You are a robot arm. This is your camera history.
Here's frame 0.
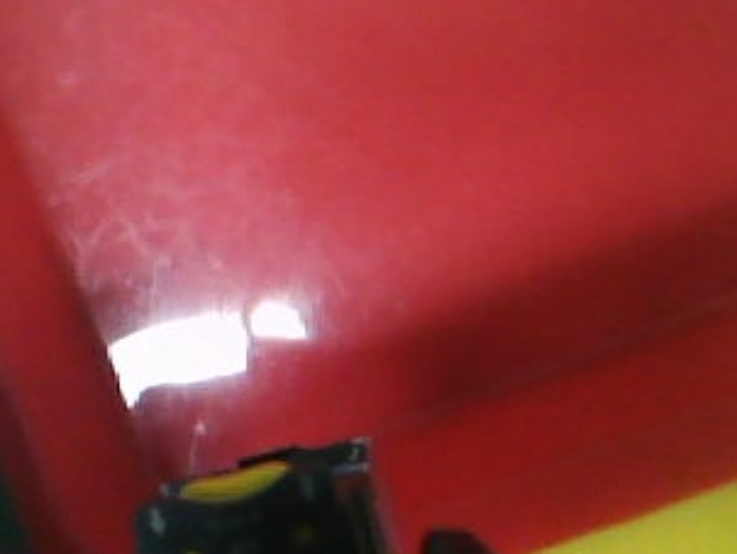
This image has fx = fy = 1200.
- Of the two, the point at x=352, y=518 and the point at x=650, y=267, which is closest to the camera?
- the point at x=352, y=518
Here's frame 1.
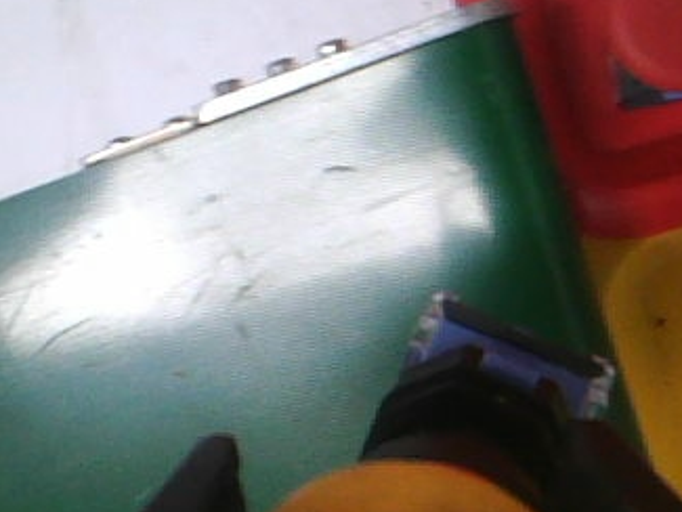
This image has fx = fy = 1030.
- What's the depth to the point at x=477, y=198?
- 241 mm
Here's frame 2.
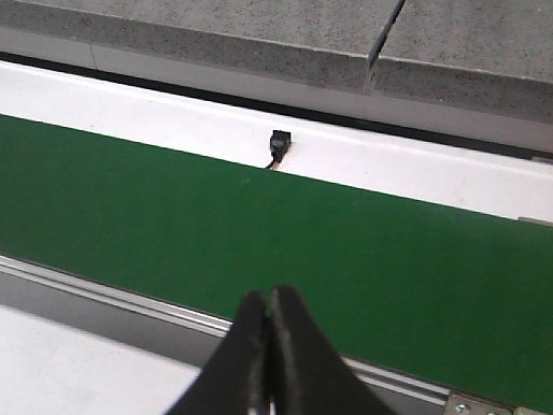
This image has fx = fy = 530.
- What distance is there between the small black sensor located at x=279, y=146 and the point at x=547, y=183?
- 265 mm
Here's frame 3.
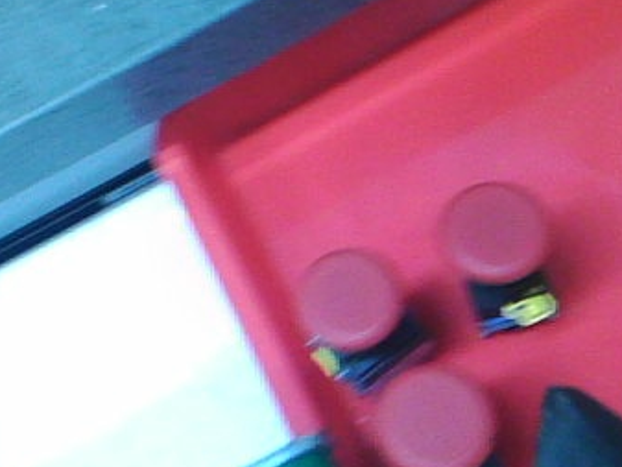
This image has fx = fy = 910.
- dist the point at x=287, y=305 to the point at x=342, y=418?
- 56 mm
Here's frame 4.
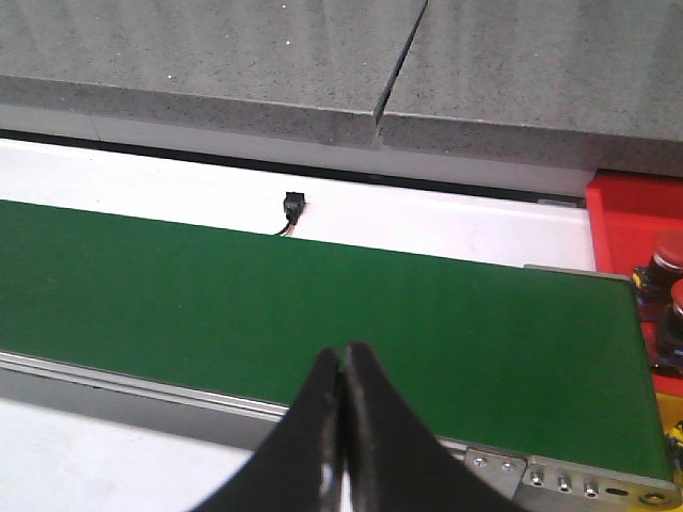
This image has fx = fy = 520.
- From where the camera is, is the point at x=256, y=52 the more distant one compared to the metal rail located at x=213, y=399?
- yes
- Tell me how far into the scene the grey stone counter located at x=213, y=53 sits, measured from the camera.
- 643 mm
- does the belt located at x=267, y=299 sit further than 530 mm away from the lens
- no
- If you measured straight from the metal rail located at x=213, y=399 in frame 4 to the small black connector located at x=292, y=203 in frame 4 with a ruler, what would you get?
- 265 mm
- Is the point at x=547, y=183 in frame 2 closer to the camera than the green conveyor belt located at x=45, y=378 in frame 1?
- no
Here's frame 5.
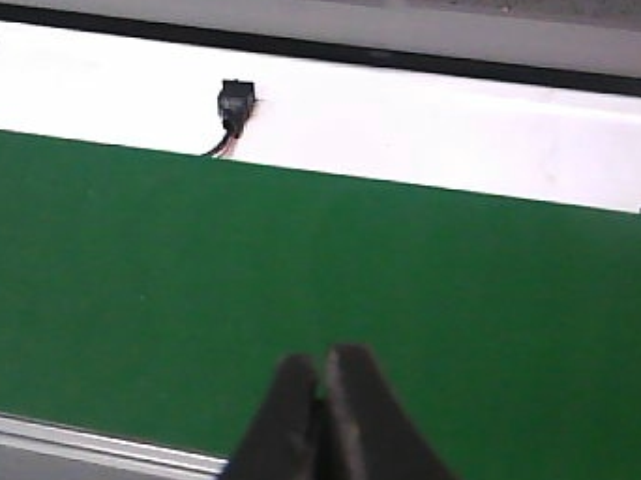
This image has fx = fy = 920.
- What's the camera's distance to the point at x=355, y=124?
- 552 mm
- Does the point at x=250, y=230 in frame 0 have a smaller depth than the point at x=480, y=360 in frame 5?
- yes
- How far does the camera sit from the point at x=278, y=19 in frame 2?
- 588 mm
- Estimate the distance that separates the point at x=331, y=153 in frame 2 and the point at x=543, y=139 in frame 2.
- 210 mm
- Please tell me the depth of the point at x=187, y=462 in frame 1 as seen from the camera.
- 106 mm
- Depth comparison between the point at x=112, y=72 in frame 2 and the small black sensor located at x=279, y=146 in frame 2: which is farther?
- the point at x=112, y=72 in frame 2
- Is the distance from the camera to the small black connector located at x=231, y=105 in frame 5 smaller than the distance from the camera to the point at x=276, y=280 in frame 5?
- no
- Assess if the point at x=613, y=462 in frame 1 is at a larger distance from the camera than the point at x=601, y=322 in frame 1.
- no
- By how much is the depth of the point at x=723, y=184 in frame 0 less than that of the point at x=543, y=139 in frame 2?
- 296 mm
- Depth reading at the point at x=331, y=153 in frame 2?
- 566 mm
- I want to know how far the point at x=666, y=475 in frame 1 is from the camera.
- 305 mm
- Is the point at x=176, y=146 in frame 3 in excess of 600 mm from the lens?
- no
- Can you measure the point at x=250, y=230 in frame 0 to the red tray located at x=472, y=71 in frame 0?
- 53 mm
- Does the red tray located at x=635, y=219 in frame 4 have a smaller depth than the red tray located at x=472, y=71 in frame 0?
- no
